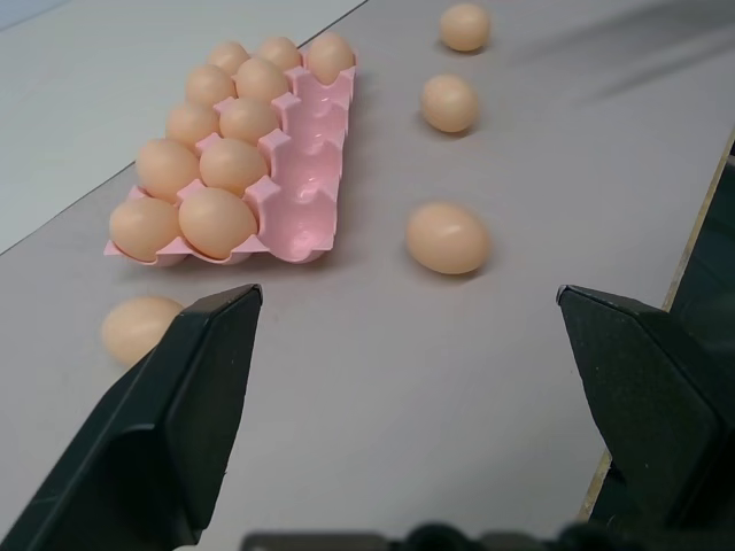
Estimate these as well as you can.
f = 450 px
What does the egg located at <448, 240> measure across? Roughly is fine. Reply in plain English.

Best guess: 2 inches.

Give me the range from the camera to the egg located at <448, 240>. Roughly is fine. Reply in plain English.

Close to 9 inches.

